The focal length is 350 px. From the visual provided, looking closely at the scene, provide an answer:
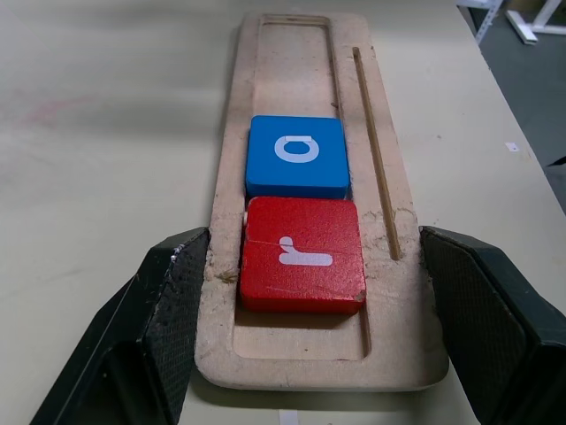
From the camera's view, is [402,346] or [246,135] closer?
[402,346]

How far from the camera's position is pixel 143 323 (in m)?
0.061

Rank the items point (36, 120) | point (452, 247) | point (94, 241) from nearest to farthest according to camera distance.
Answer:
point (452, 247)
point (94, 241)
point (36, 120)

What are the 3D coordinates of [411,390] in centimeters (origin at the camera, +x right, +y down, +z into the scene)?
(3.1, 4.2, 8.2)

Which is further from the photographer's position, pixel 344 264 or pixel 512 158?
pixel 512 158

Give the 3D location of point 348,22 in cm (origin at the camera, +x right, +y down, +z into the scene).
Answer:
(3.4, -10.0, 18.2)

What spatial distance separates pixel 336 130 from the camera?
0.122m

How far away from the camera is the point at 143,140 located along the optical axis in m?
0.134

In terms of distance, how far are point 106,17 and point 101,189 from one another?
11.7 centimetres

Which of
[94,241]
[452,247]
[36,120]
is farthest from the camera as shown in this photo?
[36,120]

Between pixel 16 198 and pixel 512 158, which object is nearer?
pixel 16 198

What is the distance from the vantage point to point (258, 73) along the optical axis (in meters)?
0.157

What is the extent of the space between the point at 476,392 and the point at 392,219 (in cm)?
5.1

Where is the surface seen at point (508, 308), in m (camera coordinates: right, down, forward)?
(0.041, 0.018, 0.063)

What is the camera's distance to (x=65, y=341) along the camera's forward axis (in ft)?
0.303

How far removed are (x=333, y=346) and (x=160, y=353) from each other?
0.141ft

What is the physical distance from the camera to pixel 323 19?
7.28 inches

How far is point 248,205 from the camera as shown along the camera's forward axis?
103 mm

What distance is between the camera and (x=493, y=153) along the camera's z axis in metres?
0.147

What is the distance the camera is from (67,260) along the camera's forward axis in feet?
0.345

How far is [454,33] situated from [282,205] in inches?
7.07

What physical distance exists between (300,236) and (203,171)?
5.1 centimetres
